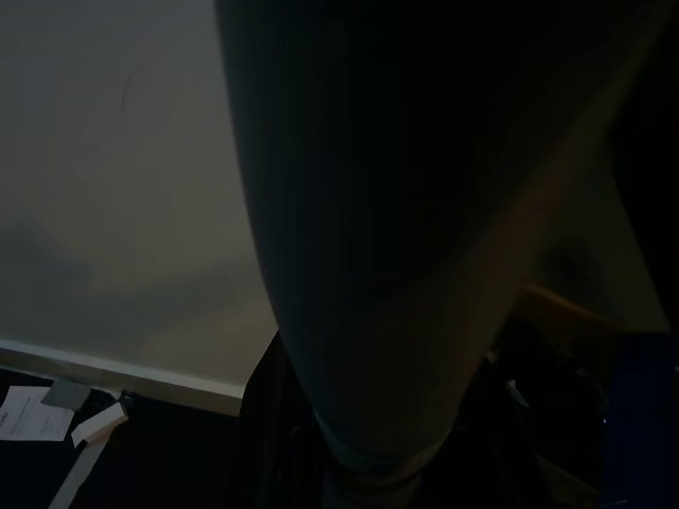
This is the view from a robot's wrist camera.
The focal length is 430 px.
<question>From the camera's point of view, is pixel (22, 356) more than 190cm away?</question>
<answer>no</answer>
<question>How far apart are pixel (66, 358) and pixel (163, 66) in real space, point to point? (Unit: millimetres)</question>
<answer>654mm</answer>
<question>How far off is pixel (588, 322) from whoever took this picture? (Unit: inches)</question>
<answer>30.6in</answer>
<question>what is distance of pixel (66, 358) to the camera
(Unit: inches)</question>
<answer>29.9in</answer>
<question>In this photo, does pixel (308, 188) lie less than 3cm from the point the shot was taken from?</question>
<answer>no</answer>
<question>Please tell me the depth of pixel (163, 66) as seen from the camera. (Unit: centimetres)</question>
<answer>32.0cm</answer>
